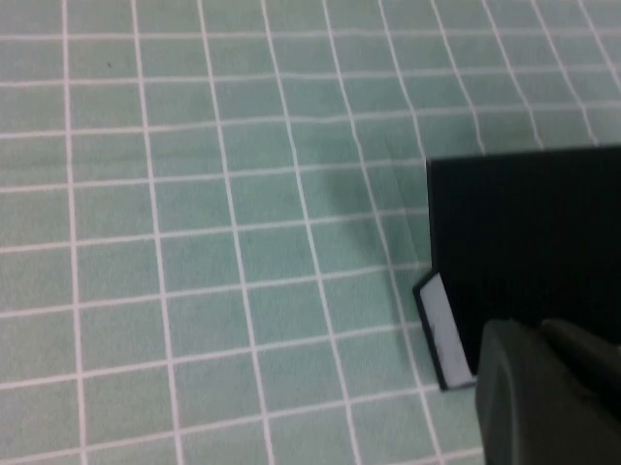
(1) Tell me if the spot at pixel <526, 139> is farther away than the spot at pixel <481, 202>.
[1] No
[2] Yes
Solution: 2
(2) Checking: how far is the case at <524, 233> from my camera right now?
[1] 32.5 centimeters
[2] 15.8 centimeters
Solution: 1
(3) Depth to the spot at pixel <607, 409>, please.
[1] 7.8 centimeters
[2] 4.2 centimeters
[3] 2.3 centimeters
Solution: 1
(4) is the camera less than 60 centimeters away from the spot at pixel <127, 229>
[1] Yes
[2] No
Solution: 1
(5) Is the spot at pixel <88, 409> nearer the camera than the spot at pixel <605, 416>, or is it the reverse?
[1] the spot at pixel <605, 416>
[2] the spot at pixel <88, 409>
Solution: 1
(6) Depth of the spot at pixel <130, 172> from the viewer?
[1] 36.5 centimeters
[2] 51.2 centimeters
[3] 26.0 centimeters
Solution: 1
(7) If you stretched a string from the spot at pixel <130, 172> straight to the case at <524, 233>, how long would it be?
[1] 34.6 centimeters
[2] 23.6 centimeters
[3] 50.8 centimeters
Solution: 2
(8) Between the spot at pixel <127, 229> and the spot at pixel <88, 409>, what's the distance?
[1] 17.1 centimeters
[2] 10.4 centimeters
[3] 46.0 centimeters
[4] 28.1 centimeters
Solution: 2
